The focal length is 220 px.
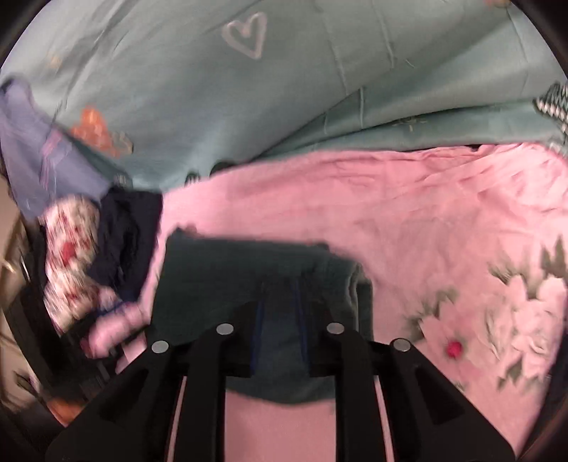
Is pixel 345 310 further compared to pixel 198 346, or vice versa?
pixel 345 310

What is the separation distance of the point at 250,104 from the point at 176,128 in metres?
0.122

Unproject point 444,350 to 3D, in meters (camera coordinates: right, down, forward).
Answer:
(0.129, 0.092, 0.117)

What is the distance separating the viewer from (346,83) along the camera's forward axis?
0.505 feet

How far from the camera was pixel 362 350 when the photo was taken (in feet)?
0.207

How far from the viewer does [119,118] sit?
0.221 metres

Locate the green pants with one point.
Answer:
(230,281)

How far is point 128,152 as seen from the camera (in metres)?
0.304

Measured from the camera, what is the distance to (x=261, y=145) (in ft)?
0.767

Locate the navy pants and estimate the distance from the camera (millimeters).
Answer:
[127, 235], 324 millimeters

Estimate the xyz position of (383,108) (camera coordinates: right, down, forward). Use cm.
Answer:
(9.9, -12.0, 16.9)

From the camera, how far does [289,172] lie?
0.222m

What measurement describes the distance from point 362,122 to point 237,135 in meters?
0.137

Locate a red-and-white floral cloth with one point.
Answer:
(71, 256)

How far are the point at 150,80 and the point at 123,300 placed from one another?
0.337 metres

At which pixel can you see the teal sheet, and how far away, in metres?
[284,107], 0.187 metres

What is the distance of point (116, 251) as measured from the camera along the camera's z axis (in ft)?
1.035

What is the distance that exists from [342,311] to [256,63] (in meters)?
0.226

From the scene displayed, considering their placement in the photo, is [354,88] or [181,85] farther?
[181,85]

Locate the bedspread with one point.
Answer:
[390,220]

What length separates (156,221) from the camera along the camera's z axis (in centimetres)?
32.9
